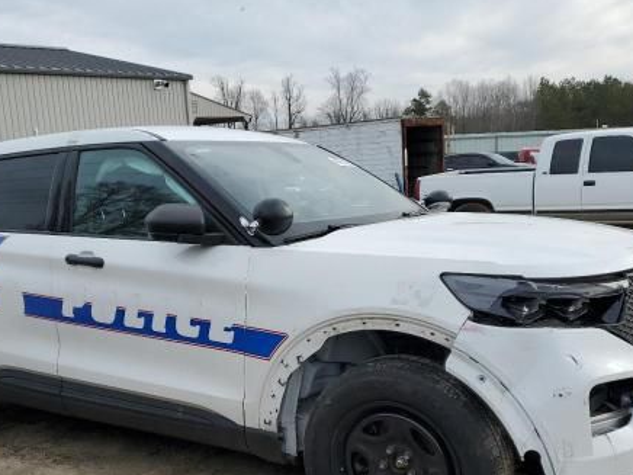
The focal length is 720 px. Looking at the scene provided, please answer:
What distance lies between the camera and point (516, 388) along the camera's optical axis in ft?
8.13

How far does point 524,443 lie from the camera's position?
8.11ft

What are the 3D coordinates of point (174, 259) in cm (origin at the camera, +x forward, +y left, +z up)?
(325, 64, -10)

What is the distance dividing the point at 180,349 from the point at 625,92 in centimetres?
7246

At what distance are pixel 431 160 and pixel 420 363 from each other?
17146 mm

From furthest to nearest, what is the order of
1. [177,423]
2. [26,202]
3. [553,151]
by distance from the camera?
[553,151] > [26,202] > [177,423]

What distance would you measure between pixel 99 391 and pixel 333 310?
1.44 m

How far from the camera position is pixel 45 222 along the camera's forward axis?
3830 mm

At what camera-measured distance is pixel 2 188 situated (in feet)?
13.6

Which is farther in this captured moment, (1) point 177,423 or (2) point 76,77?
(2) point 76,77

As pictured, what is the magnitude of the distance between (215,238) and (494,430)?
1.40 m

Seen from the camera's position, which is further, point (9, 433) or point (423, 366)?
point (9, 433)

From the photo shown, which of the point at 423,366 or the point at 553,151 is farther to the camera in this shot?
the point at 553,151

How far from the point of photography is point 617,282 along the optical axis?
2639 mm

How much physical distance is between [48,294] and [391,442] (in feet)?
6.48

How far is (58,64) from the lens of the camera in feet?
87.3

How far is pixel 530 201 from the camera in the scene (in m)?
12.0

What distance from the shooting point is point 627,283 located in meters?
2.67

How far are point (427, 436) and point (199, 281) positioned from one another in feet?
3.89

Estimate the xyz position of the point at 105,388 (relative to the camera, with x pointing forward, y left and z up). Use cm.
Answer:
(351, 105, -75)

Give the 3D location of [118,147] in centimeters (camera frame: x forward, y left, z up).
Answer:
(366, 101, 46)

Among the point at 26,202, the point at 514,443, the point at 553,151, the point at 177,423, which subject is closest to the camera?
the point at 514,443

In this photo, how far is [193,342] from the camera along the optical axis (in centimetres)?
318
